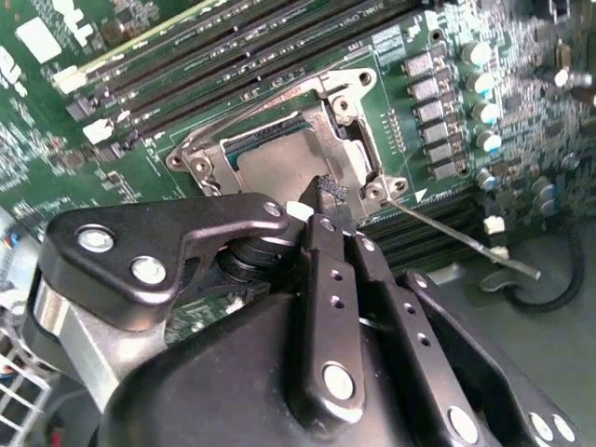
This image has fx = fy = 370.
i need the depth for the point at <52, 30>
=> I'd estimate 14.4 cm.
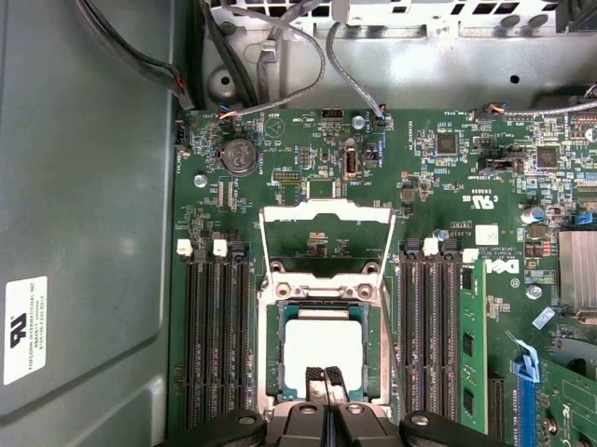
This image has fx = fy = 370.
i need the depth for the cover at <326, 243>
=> I'd estimate 21.7 cm.
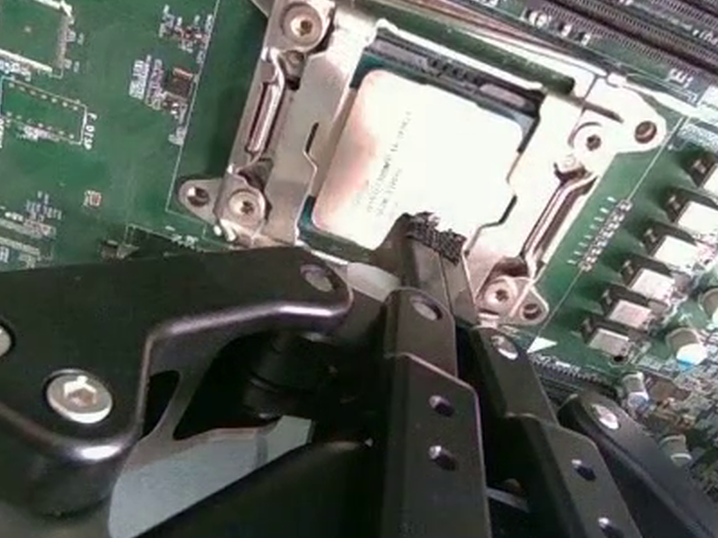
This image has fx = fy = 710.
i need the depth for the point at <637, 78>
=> I'd estimate 16.0 cm.
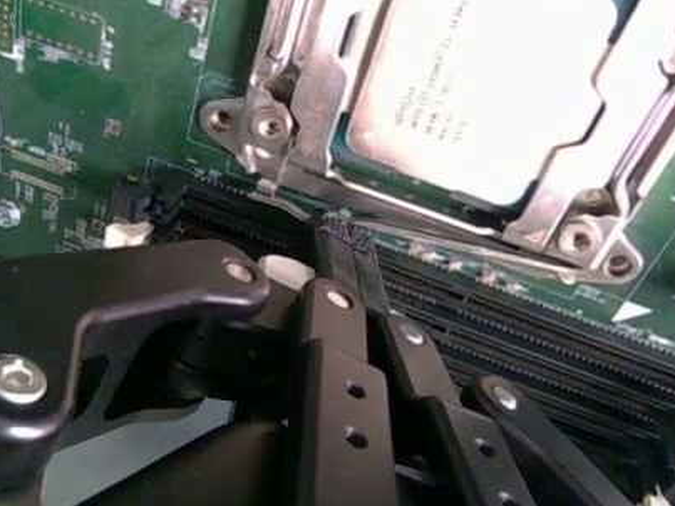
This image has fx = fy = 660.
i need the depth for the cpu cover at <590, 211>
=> I'd estimate 14.2 cm.
